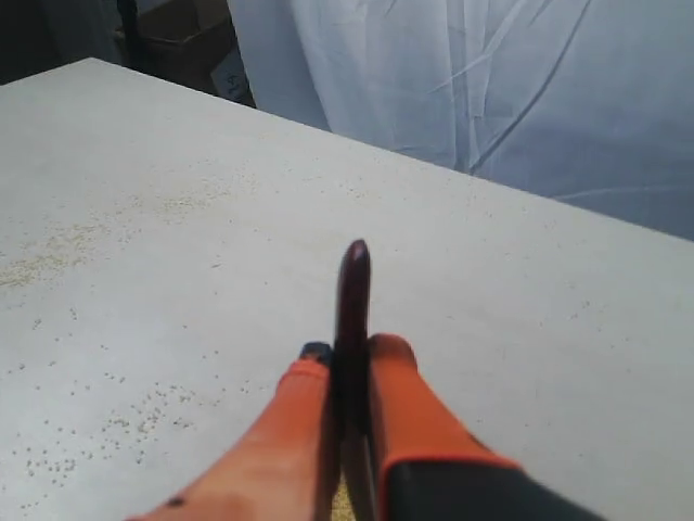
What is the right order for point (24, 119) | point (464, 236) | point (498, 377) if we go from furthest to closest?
point (24, 119) > point (464, 236) > point (498, 377)

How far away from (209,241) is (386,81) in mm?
349

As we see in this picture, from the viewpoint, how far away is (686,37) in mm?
457

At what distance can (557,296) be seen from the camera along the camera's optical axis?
369 mm

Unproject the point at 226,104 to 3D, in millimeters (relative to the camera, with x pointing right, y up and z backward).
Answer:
(-143, 159, -641)

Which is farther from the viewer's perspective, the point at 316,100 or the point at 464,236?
the point at 316,100

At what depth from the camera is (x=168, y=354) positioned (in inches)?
13.10

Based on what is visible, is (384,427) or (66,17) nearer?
(384,427)

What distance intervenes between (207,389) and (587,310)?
0.813 feet

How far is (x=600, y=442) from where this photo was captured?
28.0 cm

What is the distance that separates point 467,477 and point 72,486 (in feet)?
0.877

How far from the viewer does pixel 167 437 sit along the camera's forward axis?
0.287m

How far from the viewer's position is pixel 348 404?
0.097m

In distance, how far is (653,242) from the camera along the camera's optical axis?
41.6 centimetres

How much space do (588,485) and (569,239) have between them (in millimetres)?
207

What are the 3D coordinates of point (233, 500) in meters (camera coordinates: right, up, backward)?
(-0.013, -0.031, -0.063)

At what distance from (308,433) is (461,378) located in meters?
0.252

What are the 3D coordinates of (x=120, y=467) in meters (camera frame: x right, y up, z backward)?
(-0.114, -0.117, -0.274)

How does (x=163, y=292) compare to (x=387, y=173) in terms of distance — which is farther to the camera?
(x=387, y=173)

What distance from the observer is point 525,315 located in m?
0.355

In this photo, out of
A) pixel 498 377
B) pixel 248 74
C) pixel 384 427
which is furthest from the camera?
pixel 248 74

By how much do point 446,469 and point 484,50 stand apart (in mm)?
570

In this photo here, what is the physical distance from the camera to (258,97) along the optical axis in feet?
2.564
